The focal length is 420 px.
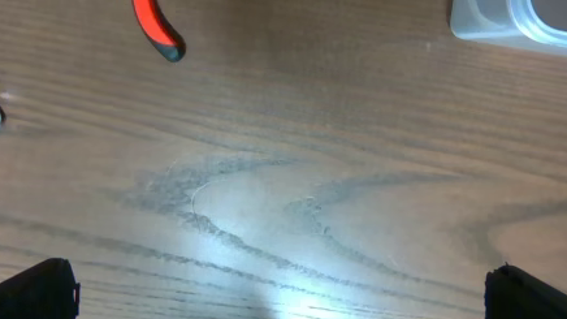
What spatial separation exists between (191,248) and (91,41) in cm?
14.6

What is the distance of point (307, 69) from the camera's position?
0.26 meters

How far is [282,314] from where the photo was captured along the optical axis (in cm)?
29.0

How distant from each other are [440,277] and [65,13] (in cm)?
29.5

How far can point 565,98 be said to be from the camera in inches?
10.54

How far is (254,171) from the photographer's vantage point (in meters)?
0.27

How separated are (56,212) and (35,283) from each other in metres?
0.22

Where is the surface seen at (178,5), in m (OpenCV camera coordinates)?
(-0.064, -0.094, 0.253)

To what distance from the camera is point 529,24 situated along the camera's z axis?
0.556ft

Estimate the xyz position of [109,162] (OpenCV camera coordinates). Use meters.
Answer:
(-0.111, 0.002, 0.270)

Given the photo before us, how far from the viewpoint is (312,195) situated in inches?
10.87

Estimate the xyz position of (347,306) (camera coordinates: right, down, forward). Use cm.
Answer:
(4.3, 9.9, 29.0)

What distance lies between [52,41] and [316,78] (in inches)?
6.51

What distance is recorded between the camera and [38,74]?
0.851ft

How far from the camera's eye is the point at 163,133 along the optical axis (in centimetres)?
26.7

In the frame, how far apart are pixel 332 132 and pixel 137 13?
0.14 m

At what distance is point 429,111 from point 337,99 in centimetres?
6.0

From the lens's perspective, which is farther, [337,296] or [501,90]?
[337,296]

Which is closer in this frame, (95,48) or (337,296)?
(95,48)

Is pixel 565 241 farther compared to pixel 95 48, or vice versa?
pixel 565 241

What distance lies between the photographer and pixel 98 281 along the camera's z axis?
0.933 ft
